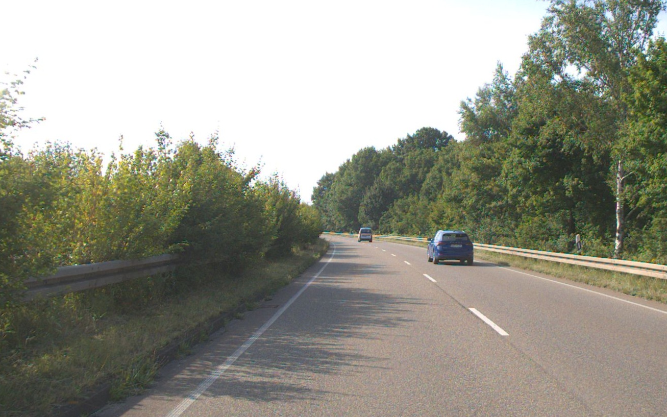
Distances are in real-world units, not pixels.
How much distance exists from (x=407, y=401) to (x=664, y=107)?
69.5 feet

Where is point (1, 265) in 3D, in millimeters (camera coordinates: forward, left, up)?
(6066, 2370, -389)

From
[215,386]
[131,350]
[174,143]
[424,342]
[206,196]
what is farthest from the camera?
[174,143]

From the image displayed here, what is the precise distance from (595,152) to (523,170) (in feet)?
14.1

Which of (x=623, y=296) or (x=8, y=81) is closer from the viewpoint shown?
(x=8, y=81)

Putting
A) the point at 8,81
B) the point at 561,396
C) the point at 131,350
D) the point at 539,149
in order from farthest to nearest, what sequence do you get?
1. the point at 539,149
2. the point at 131,350
3. the point at 561,396
4. the point at 8,81

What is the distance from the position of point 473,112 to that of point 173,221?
48075mm

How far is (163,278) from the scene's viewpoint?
1344cm

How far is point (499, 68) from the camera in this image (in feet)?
189

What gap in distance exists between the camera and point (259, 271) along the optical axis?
2222cm

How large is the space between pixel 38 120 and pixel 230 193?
35.6 ft

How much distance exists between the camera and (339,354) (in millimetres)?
10166

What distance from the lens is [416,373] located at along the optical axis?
8.73 meters

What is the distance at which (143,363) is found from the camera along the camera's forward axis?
839 centimetres

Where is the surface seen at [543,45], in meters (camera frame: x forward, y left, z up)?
(33.05, -8.51, 6.31)

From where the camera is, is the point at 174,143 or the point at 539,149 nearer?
the point at 174,143

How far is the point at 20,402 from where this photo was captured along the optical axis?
20.4 ft

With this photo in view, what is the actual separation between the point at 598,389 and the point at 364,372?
248 centimetres

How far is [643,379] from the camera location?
8.31 meters

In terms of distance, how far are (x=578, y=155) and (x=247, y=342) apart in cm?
2898

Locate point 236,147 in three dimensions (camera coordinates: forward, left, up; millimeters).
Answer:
(21205, 2460, 1485)

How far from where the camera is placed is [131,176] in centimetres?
1179
